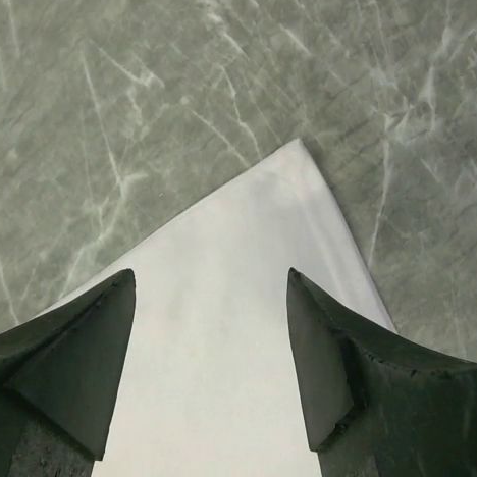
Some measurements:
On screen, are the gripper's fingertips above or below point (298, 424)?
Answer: Above.
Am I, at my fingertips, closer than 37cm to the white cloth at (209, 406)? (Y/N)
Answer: Y.
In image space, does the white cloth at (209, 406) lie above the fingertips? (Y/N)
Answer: N.
